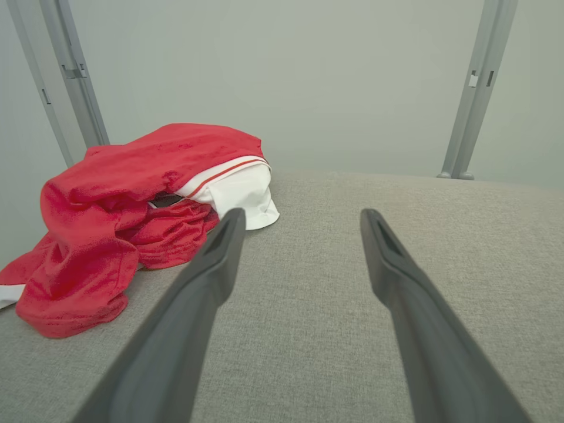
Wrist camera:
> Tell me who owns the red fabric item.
I can't tell who owns it from the photo.
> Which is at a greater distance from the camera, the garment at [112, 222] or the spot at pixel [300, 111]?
spot at pixel [300, 111]
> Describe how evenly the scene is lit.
Fairly even, soft lighting
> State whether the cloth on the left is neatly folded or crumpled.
It is crumpled in a loose heap.
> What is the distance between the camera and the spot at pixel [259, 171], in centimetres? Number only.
33.4
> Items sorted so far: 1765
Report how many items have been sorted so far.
1765 items
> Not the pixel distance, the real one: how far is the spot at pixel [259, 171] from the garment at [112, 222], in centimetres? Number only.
15.6
